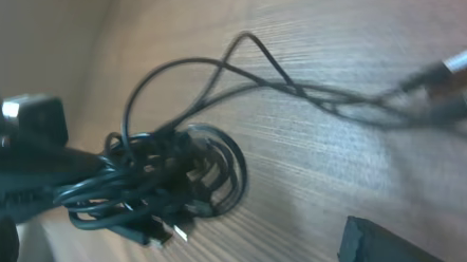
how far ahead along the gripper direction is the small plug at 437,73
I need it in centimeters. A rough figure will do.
11 cm
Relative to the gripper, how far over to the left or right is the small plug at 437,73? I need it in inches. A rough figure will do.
5 in right
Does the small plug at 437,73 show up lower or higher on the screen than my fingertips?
higher
